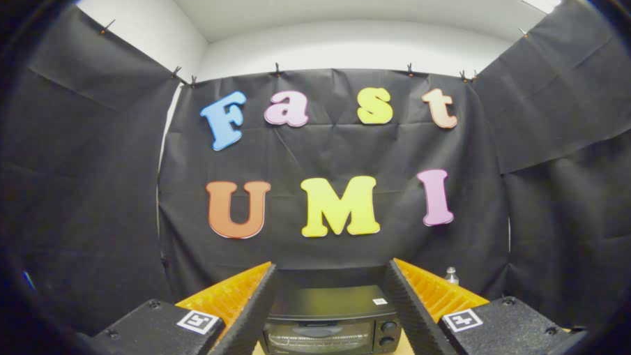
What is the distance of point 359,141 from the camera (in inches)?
46.82

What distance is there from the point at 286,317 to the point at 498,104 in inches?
64.24

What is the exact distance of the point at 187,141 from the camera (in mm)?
1183

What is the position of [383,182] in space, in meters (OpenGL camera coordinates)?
(0.336, -0.027, -1.104)

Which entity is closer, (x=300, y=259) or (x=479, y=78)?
(x=300, y=259)

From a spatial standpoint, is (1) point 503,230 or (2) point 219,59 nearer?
(1) point 503,230

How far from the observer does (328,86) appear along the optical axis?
4.362 ft

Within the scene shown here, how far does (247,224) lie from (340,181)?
0.513 meters

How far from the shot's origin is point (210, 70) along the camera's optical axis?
1853 mm

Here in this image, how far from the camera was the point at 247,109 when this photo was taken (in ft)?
4.203

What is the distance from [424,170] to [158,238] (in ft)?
4.866

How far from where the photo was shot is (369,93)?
1.306 meters

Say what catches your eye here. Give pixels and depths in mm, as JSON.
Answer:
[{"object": "toaster oven", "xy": [332, 325], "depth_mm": 411}]

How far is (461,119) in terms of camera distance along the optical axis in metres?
1.165

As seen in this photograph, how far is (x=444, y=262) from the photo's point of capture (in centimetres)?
91.8

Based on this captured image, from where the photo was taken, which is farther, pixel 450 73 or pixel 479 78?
pixel 450 73

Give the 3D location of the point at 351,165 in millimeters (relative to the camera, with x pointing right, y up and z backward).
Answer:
(179, 69, -1144)

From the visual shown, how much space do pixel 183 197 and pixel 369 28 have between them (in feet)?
7.662
